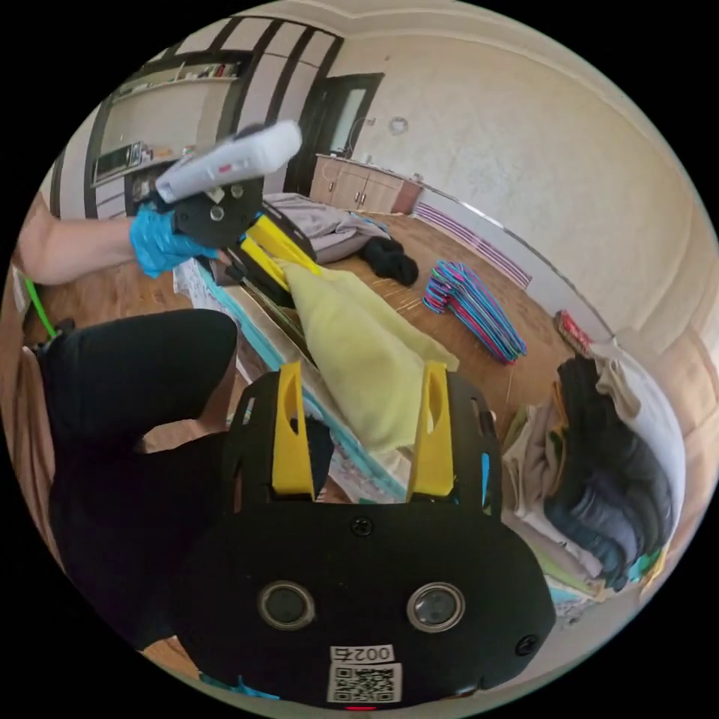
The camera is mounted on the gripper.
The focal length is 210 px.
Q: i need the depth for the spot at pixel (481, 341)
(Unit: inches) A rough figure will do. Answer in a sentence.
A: In this image, the depth of the spot at pixel (481, 341) is roughly 25 in.
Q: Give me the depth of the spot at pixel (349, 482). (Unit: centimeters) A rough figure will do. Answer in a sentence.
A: Looking through the camera, the spot at pixel (349, 482) is about 43 cm away.
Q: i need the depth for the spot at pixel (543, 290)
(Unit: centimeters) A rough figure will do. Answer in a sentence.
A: In camera coordinates, the spot at pixel (543, 290) has a depth of 154 cm.
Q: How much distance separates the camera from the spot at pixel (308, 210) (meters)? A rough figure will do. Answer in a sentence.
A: In camera coordinates, the spot at pixel (308, 210) has a depth of 0.80 m.
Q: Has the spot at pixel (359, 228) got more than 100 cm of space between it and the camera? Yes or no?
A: No.
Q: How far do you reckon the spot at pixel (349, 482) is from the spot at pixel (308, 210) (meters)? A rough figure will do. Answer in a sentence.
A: The direct distance between the spot at pixel (349, 482) and the spot at pixel (308, 210) works out to 1.07 m.
